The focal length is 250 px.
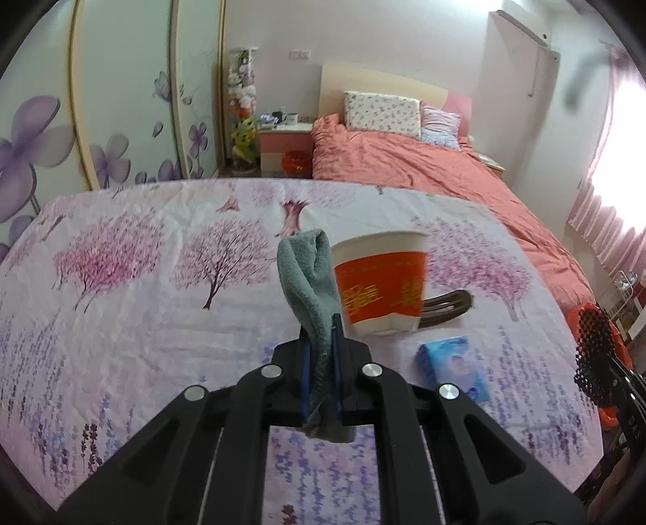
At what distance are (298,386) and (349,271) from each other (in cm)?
15.0

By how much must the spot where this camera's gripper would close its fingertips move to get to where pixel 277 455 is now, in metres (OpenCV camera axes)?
(-0.033, 0.105, 0.010)

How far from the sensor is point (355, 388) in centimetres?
6.9

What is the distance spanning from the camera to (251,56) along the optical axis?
1.490 metres

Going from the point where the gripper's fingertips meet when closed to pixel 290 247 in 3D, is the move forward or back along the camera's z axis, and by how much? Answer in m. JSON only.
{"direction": "back", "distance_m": 0.020}

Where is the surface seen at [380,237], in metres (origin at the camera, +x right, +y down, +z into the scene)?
(0.048, -0.022, 0.200)

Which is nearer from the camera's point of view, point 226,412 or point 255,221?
point 226,412

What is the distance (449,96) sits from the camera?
5.680 feet

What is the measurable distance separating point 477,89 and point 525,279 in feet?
8.463

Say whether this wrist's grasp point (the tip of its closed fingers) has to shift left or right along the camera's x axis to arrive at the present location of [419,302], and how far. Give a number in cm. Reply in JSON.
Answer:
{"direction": "right", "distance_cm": 8.0}

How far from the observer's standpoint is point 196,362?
0.608 feet

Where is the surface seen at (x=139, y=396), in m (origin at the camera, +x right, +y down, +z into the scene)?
(-0.158, 0.114, 0.148)

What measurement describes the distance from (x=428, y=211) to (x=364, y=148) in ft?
3.963

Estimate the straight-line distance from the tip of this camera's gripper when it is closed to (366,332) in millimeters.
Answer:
84

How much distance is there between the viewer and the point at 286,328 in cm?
22.4

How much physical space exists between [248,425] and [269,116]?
7.047ft

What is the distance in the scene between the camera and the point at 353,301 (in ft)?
0.687

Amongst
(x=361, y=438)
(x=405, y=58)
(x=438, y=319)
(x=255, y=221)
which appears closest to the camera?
(x=361, y=438)

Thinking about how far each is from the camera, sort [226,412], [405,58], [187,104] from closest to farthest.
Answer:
[226,412]
[187,104]
[405,58]

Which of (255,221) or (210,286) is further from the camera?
(255,221)

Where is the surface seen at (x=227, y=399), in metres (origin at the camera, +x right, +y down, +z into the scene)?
(-0.030, 0.042, 0.066)

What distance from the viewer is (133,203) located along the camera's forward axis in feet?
1.176

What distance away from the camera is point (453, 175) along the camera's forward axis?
1.353 meters

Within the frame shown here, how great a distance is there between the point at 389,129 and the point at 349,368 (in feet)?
6.863

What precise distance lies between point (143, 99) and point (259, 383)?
140.6cm

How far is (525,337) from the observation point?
0.743ft

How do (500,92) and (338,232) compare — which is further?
(500,92)
